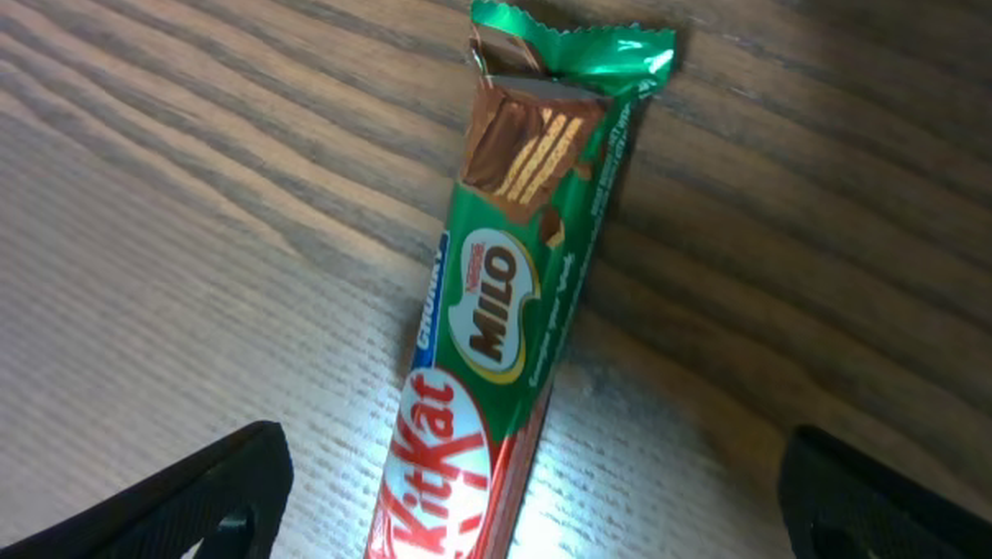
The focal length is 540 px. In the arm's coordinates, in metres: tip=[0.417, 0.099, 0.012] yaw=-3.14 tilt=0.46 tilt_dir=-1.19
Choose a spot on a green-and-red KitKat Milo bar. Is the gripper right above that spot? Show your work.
Green-and-red KitKat Milo bar: pixel (516, 296)
Spot straight below the gripper: (530, 441)
Offset right in the image ≈ -0.002 m
Offset up in the image ≈ 0.028 m
Image right, in the arm's axes = (cos(yaw), sin(yaw)) = (cos(-3.14), sin(-3.14)) = (-1.000, -0.002)
Image up, in the arm's axes = (-sin(yaw), cos(yaw)) = (0.002, -1.000)
Move = offset right × image right + offset up × image up = -0.002 × (-1.000, -0.002) + 0.028 × (0.002, -1.000) = (0.002, -0.028) m
Target = tip + move = (0.417, 0.099) + (0.002, -0.028) = (0.419, 0.071) m
Distance to move = √(0.002² + (-0.028)²) = 0.028 m
Lined up (within 0.02 m)? 0.028 ≥ 0.02, so no
